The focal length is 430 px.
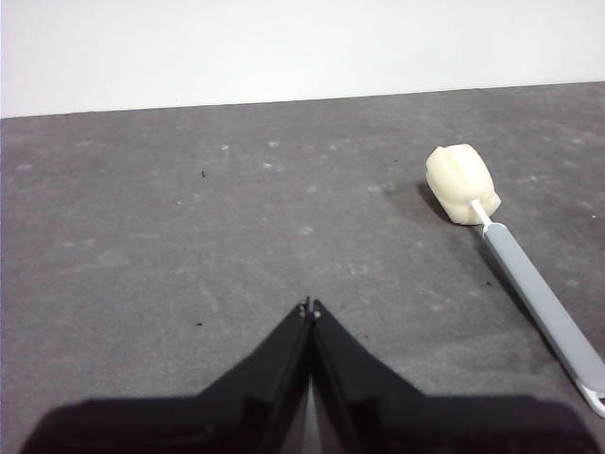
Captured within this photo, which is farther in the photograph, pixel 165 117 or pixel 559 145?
pixel 165 117

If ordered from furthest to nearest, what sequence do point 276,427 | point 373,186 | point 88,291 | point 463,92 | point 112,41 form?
1. point 463,92
2. point 112,41
3. point 373,186
4. point 88,291
5. point 276,427

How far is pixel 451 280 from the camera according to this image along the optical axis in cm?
33.7

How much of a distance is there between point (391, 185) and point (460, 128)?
22.8 cm

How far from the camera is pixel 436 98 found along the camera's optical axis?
0.759 m

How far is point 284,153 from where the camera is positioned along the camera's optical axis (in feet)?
1.821

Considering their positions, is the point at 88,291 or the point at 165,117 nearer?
the point at 88,291

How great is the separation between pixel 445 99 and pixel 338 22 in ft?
0.743

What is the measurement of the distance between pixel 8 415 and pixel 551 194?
49.9cm

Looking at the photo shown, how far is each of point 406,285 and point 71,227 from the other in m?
0.308

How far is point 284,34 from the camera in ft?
2.278

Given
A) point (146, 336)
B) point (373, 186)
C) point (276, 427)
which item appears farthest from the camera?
point (373, 186)

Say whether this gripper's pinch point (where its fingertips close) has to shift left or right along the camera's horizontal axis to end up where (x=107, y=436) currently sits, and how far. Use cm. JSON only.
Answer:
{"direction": "left", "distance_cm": 2.4}

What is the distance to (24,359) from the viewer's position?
26.9 cm

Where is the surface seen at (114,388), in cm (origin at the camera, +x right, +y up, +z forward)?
(-11.3, -9.4, 25.1)

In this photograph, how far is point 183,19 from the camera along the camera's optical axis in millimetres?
655

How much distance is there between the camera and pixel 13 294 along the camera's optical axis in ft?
1.052

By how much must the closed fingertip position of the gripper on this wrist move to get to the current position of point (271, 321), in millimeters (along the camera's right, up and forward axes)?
(-26, -38, 164)

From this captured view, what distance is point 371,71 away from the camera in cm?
75.6

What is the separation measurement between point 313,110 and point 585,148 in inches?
15.52

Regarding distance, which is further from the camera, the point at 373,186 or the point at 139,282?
the point at 373,186

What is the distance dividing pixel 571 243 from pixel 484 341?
164mm

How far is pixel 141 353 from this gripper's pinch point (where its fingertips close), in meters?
0.185

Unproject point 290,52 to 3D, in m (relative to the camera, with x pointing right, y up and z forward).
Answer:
(-0.031, 0.290, 0.711)

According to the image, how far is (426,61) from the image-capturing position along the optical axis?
30.19 inches

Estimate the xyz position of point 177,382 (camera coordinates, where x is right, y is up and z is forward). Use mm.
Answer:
(-78, -91, 254)

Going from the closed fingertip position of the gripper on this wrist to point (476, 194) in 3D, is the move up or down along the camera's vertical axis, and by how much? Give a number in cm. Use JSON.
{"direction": "up", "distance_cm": 5.7}
